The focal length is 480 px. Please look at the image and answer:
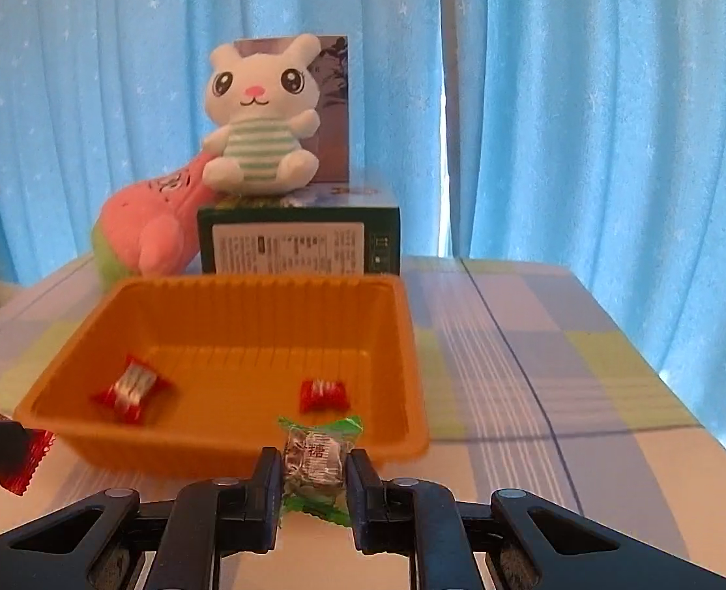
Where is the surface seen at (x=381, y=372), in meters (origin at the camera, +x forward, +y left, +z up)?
(0.382, -0.015, -0.061)

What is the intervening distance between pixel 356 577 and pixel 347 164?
457mm

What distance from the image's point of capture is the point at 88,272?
0.640 meters

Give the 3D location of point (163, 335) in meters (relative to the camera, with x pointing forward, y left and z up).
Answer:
(0.438, 0.190, -0.037)

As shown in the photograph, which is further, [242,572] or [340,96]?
[340,96]

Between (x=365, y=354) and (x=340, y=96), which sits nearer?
(x=365, y=354)

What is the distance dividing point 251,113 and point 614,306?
0.650 m

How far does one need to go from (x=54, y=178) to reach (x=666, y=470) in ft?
4.240

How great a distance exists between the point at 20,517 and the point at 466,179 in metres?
0.678

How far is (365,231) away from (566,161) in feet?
1.361

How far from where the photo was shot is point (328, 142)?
21.93 inches

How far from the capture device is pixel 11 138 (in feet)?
3.239

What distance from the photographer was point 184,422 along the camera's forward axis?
0.352 metres

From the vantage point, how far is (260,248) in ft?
1.559

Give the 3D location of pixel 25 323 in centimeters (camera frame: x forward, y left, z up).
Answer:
(49.2, 41.0, -2.6)

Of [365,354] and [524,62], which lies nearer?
[365,354]

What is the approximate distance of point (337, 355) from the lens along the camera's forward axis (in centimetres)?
43.7

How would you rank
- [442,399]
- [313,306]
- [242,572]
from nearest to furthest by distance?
[242,572] → [442,399] → [313,306]

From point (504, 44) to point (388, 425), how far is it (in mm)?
641

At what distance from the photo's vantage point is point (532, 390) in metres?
0.408

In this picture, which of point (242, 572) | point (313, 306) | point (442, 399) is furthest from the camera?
point (313, 306)

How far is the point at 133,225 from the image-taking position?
1.723 ft

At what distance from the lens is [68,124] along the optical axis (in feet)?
3.004
